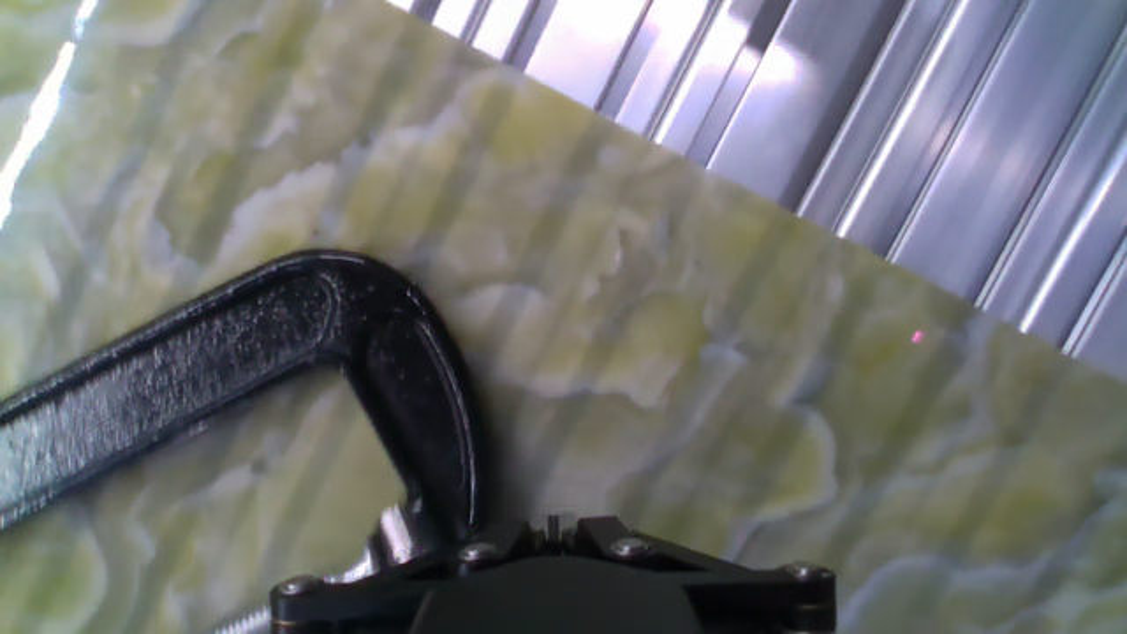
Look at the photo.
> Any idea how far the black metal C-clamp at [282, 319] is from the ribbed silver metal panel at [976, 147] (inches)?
10.8 in.
